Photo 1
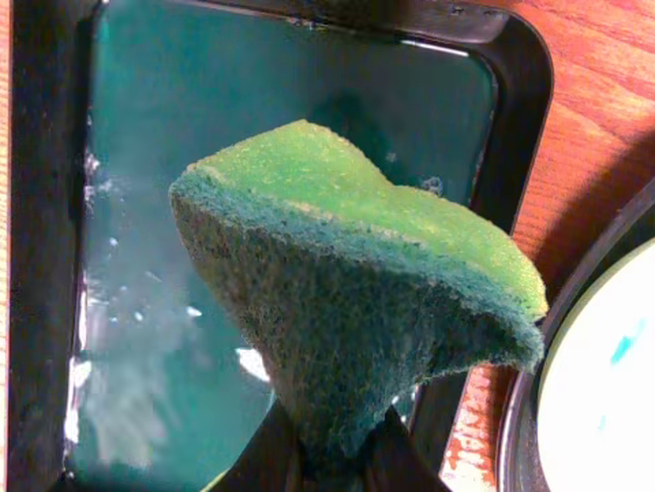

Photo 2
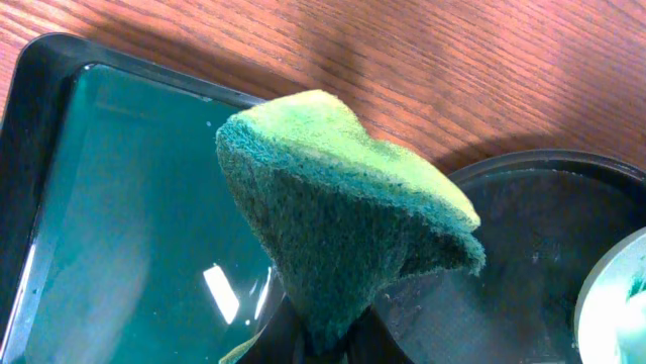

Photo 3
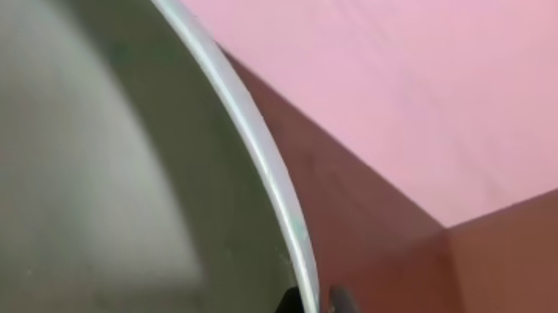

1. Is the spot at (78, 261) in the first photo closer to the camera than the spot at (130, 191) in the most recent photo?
no
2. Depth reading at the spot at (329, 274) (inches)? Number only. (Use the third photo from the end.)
2.5
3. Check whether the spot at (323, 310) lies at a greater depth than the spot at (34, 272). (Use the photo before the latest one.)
no
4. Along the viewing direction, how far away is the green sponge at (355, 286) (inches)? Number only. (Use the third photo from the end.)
2.5
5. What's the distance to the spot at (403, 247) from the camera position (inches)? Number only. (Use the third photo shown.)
29.6
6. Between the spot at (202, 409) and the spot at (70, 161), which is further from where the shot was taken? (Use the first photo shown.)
spot at (202, 409)
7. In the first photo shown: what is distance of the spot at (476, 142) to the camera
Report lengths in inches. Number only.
7.4
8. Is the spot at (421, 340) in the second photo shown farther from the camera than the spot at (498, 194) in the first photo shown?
yes
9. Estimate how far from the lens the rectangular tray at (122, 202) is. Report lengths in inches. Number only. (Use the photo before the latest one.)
9.2
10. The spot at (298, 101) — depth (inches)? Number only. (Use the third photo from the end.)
7.5
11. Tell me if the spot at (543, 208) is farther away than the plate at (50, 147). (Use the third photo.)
yes
